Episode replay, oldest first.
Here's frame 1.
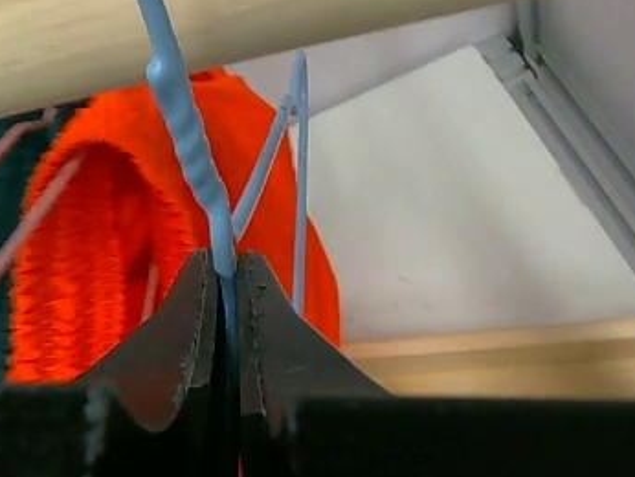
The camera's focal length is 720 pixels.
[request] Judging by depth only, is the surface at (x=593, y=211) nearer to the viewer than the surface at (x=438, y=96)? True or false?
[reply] True.
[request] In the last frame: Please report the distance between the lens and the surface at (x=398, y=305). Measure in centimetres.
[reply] I'd say 70.4 centimetres.
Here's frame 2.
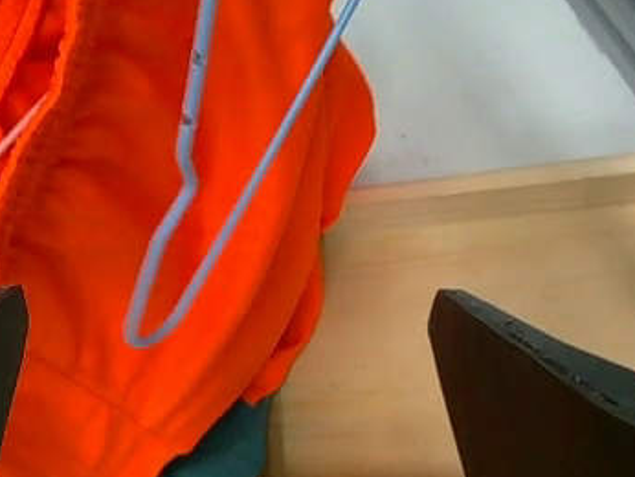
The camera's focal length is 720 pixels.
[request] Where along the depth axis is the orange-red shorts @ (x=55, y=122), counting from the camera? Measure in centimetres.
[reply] Roughly 24.6 centimetres from the viewpoint.
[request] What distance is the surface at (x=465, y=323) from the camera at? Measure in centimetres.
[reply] It's about 13.6 centimetres away.
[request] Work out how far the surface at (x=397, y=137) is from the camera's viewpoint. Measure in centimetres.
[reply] The camera is 66.5 centimetres from the surface at (x=397, y=137).
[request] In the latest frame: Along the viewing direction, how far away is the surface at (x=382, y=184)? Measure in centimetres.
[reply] Somewhere near 64.9 centimetres.
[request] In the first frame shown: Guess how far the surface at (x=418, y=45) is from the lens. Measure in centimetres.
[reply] Its depth is about 81.6 centimetres.
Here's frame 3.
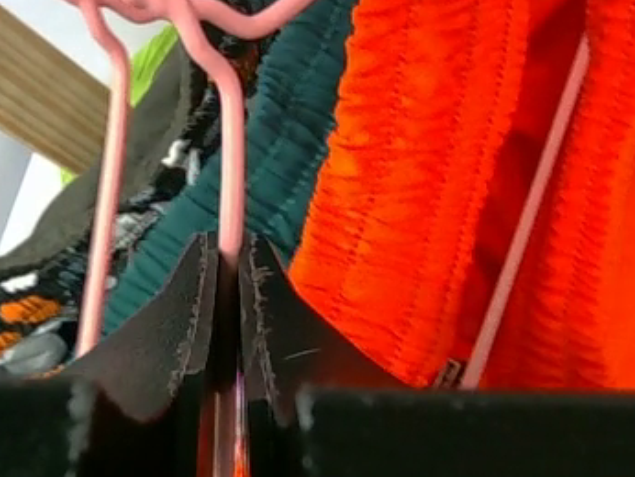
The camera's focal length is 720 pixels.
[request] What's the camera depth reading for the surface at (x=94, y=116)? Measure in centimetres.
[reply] 34.5 centimetres or so.
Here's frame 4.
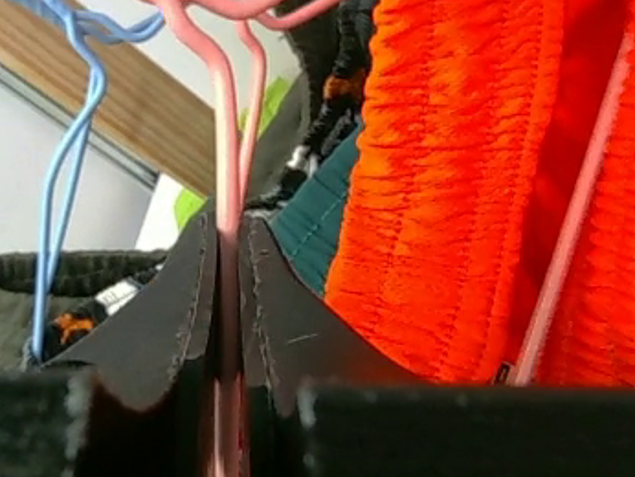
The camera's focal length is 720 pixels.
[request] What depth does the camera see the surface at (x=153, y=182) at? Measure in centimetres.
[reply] Roughly 111.4 centimetres.
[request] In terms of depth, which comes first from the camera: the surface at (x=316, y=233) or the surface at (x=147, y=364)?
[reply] The surface at (x=147, y=364), by the look of it.
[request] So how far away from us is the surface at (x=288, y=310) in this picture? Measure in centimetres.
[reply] Maybe 10.3 centimetres.
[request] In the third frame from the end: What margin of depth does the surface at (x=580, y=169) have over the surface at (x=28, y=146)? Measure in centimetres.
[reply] Close to 30.8 centimetres.
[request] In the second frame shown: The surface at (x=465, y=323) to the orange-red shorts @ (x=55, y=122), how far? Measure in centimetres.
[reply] 17.4 centimetres
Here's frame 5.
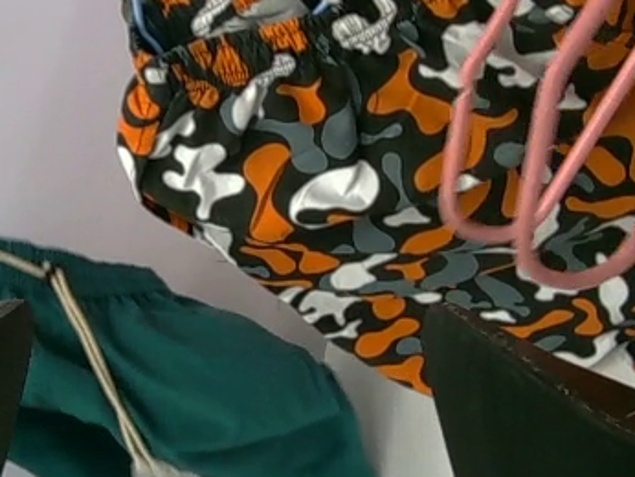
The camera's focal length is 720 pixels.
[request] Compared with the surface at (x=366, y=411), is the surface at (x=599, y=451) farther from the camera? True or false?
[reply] False.
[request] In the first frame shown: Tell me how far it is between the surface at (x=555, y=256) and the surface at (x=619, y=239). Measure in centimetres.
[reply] Somewhere around 6.3 centimetres.
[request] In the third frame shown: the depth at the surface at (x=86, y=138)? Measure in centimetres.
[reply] It's 34.3 centimetres away.
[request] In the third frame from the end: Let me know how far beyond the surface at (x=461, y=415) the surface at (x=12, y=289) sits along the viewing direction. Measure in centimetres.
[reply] The surface at (x=12, y=289) is farther by 19.9 centimetres.
